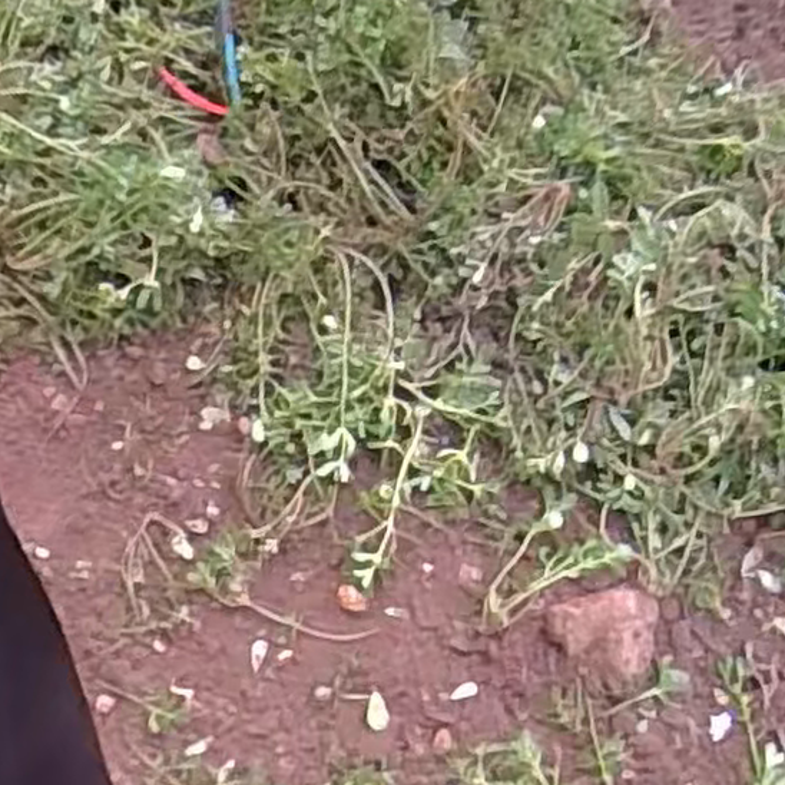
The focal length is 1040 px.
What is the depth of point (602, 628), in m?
0.65
